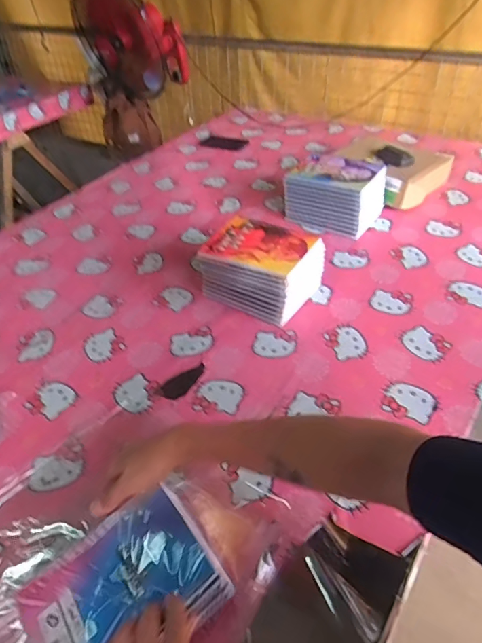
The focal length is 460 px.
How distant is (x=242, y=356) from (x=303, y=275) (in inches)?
7.66

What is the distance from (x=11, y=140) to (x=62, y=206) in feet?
4.071

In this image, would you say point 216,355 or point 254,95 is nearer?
point 216,355

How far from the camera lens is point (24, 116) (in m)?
2.314

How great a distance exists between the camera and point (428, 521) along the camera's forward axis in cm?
34.9

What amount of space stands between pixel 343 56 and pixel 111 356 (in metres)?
1.380

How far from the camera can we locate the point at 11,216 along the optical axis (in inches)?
102.85

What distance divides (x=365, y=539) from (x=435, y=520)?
0.896ft

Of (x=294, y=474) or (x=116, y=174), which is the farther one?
(x=116, y=174)

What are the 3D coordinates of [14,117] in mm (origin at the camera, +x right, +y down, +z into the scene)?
(-1095, -984, 2229)

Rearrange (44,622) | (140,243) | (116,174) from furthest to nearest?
(116,174), (140,243), (44,622)

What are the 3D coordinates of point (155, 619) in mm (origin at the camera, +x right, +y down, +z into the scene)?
(-80, 278, 422)

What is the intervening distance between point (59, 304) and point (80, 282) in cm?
8.8

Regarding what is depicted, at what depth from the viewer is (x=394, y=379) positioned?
781 mm

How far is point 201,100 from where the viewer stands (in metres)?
2.166

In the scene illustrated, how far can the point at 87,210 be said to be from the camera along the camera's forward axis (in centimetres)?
136.1

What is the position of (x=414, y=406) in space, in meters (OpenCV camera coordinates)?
(0.280, 0.137, 0.737)

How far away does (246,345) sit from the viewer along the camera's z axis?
0.864 m

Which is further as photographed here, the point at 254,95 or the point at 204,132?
the point at 254,95

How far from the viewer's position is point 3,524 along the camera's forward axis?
2.076 ft

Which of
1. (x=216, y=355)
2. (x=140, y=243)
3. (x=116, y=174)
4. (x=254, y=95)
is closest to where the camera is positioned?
(x=216, y=355)

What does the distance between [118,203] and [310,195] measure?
0.589 metres

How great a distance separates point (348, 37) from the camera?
7.080ft
